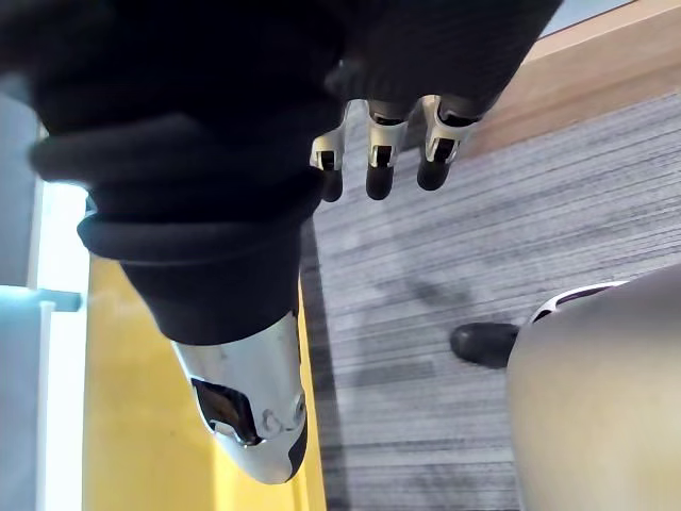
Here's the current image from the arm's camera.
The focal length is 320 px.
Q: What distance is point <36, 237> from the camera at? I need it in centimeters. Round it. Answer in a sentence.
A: The distance from the camera to point <36, 237> is 88 centimeters.
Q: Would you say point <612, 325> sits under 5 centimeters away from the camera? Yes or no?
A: No.
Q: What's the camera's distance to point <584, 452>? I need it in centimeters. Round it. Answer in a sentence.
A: Looking through the camera, point <584, 452> is about 8 centimeters away.
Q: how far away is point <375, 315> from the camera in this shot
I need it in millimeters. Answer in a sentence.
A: The depth of point <375, 315> is 656 millimeters.
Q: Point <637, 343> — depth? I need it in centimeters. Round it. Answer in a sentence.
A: The camera sees point <637, 343> at a depth of 8 centimeters.
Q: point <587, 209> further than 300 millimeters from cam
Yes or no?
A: Yes.
